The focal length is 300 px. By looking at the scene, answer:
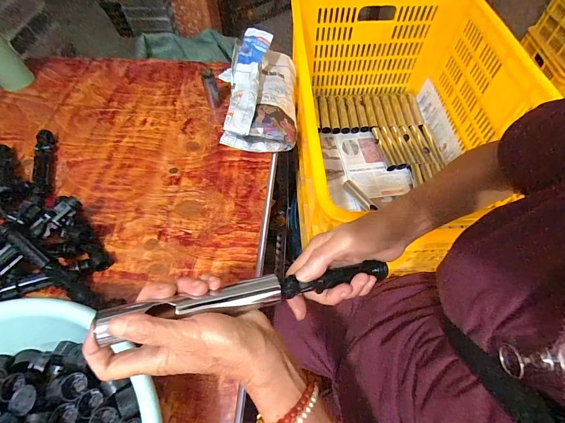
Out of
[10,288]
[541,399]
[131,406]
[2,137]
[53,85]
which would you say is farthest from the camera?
[53,85]

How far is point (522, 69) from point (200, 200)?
2.049 ft

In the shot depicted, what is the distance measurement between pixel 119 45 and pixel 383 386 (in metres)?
2.22

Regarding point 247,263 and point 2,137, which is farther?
point 2,137

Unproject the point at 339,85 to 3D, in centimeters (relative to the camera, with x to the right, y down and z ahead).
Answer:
(17.1, -38.0, 88.5)

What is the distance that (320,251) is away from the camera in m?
0.27

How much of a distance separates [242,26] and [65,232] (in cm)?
204.6

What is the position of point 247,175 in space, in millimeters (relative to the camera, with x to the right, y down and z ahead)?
(-59, -62, 505)

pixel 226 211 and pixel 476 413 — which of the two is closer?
pixel 476 413

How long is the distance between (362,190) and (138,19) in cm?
168.6

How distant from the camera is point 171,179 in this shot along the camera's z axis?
19.62 inches

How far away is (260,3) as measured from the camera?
1930 millimetres

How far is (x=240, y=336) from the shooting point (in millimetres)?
219

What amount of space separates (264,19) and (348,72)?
1601 mm

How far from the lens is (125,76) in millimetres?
652

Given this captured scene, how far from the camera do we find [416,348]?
30.6cm

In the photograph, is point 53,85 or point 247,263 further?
point 53,85

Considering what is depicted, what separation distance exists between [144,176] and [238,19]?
1934mm

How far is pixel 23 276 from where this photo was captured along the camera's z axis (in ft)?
1.30

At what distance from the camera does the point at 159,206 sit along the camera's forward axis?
47.2 cm

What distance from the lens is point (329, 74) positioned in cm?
85.0

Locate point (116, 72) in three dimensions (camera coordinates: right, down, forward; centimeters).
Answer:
(-37.3, -31.4, 65.9)

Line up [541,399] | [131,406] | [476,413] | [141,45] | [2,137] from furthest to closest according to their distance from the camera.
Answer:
[141,45], [2,137], [131,406], [476,413], [541,399]
